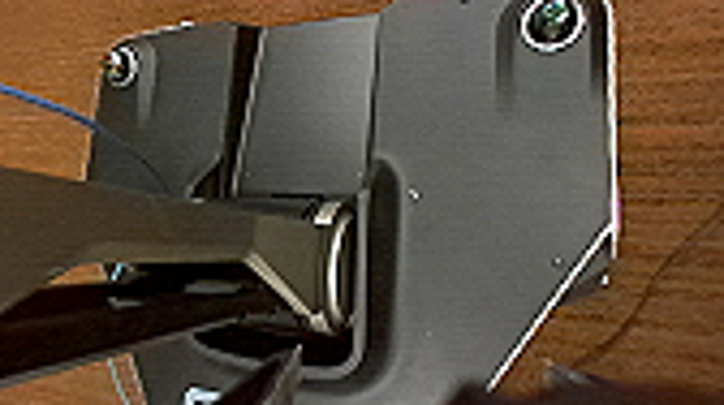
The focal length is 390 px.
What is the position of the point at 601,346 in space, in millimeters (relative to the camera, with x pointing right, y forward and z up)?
(347, 562, -210)

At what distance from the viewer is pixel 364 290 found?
36.0 centimetres

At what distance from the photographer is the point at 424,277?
38.9 centimetres

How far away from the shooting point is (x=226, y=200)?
1.457 feet

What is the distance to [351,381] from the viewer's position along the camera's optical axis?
1.286 feet

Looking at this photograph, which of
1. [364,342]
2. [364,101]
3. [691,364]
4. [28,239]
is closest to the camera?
[28,239]

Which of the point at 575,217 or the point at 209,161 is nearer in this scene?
the point at 575,217

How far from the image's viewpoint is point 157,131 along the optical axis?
0.513 metres

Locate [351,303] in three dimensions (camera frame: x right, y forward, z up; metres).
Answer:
(-0.009, 0.354, -0.093)

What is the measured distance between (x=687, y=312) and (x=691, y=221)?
130 mm

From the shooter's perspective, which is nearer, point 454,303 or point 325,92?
point 454,303

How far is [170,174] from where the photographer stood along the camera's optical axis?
0.499 meters

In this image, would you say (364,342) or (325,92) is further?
(325,92)

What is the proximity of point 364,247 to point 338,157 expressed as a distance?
134 millimetres

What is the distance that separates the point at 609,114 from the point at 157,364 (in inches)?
23.13

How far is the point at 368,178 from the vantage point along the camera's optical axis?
0.411 metres

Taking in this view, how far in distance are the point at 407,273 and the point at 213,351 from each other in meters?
0.234

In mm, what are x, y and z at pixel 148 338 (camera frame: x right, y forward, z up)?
(-110, 202, -71)

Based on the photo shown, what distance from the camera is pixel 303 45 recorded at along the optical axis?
496 millimetres

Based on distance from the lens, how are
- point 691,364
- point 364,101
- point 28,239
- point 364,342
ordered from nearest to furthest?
point 28,239 < point 364,342 < point 364,101 < point 691,364

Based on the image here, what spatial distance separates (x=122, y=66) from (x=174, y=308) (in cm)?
44.4

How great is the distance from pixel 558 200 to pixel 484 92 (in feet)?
0.420

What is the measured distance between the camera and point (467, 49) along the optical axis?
0.403m
